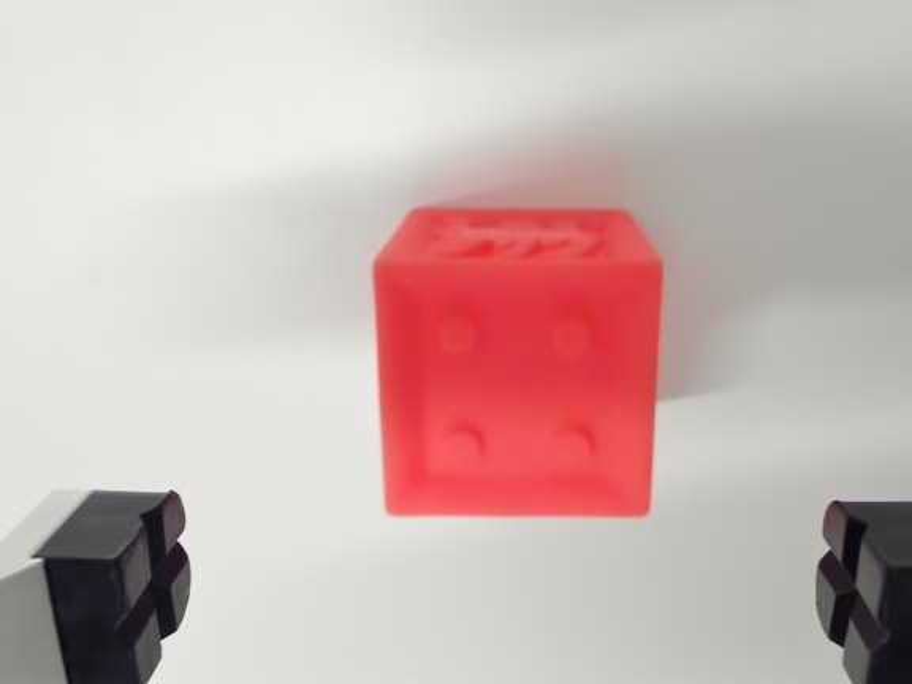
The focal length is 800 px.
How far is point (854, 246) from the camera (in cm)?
19.6
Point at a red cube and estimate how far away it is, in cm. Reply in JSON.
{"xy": [518, 315], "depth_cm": 14.8}
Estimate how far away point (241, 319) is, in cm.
20.3
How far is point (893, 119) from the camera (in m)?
0.187
